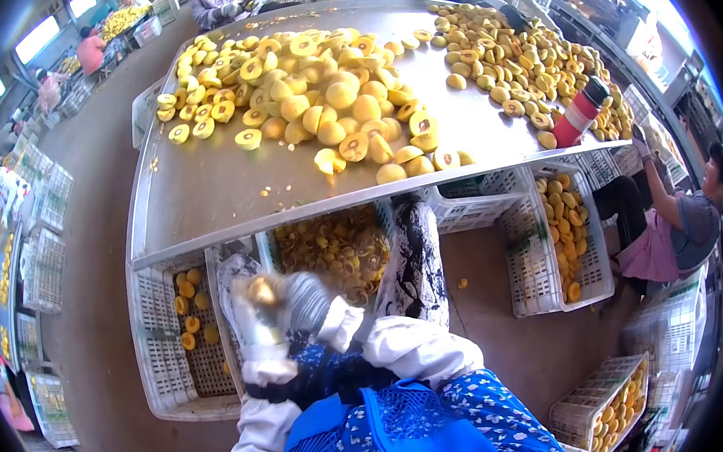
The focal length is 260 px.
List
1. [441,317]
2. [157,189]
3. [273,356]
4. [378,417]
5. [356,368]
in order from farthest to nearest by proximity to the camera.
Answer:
[157,189], [441,317], [356,368], [273,356], [378,417]

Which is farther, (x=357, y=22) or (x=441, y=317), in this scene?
(x=357, y=22)

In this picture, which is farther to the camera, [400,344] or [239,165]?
[239,165]

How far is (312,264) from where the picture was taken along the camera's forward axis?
72.0cm

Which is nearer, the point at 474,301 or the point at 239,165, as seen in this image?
the point at 239,165

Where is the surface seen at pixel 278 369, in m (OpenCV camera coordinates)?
(-0.109, 0.191, 0.292)

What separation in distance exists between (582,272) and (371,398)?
100.7cm

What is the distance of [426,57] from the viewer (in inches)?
30.10

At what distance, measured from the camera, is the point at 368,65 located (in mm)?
533

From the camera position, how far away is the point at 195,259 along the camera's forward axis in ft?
2.598

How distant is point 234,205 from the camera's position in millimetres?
491

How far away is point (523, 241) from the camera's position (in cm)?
76.6

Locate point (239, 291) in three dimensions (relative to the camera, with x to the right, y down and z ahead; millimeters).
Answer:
(-177, 95, 336)

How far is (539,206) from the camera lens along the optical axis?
0.663 m

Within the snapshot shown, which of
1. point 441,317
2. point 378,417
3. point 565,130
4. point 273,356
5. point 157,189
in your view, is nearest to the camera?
point 378,417

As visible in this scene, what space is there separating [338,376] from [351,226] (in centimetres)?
46.5

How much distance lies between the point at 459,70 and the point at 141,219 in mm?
1002

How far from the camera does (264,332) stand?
0.315 meters

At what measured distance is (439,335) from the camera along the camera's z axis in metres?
0.327

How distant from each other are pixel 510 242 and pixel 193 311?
3.950 ft

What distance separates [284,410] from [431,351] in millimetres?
220

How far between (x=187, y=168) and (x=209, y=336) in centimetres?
57.5

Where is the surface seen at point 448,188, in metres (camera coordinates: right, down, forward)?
(0.357, -0.152, 1.001)
